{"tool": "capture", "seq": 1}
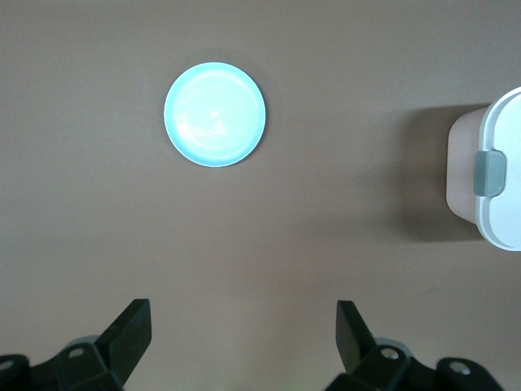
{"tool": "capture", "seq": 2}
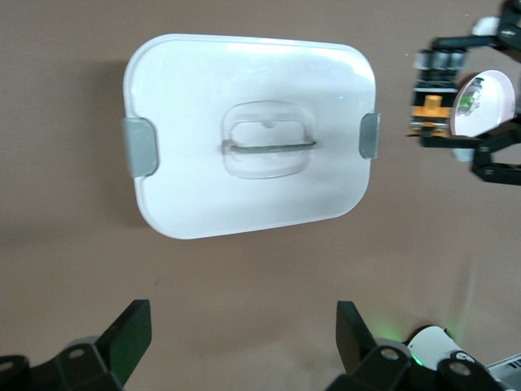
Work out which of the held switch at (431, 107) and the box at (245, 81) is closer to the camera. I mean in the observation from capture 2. The held switch.
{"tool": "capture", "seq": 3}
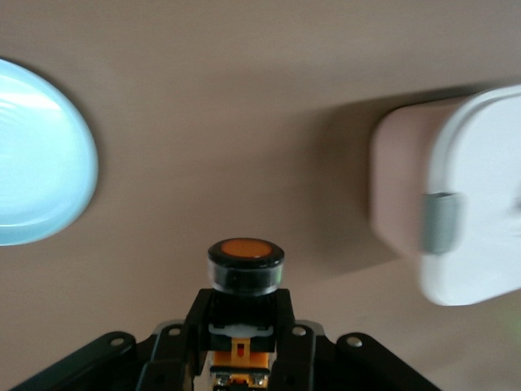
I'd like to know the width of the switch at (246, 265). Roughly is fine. 32 millimetres.
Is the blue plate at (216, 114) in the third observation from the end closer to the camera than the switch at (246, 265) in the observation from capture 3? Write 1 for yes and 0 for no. 0
